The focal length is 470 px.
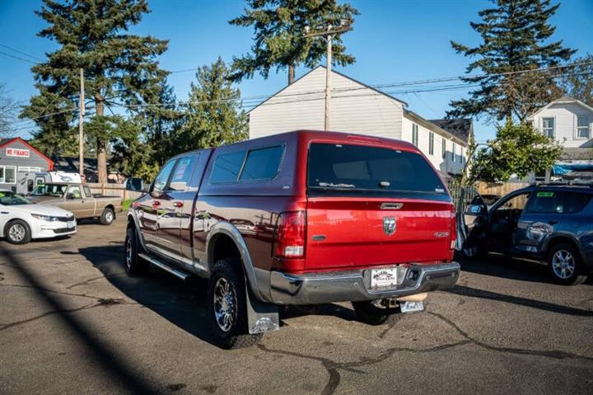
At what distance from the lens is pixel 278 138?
446 cm

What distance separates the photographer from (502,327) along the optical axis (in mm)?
5344

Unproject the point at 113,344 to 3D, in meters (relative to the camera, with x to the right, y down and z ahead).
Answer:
(-1.79, 1.44, 4.64)

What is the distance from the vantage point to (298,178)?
3.96 m

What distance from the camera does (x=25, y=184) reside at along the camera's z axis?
32.2 meters

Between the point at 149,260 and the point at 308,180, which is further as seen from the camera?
the point at 149,260

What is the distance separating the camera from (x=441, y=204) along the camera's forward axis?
15.2 ft

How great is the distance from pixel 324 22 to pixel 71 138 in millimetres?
21204

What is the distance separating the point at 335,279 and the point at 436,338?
1.76m

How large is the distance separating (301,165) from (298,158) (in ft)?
0.26

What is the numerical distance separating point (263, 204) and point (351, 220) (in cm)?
78

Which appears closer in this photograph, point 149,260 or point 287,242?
point 287,242

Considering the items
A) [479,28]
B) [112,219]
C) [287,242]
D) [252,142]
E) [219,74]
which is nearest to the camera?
[287,242]

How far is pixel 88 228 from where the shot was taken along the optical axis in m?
16.6

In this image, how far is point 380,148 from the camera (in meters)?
4.75

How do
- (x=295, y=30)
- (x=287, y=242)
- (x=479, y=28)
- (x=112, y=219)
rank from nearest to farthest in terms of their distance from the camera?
(x=287, y=242)
(x=112, y=219)
(x=295, y=30)
(x=479, y=28)

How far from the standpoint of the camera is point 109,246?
11.6 metres

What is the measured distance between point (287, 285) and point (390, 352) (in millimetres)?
1414

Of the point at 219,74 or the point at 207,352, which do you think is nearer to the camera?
the point at 207,352

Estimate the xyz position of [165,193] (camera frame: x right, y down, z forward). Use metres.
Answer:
(-1.81, -0.06, 6.57)

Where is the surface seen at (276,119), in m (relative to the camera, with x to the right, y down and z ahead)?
(-1.24, -4.77, 29.17)

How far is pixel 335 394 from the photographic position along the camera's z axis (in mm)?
3557

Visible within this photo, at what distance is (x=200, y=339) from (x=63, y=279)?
4.01 metres
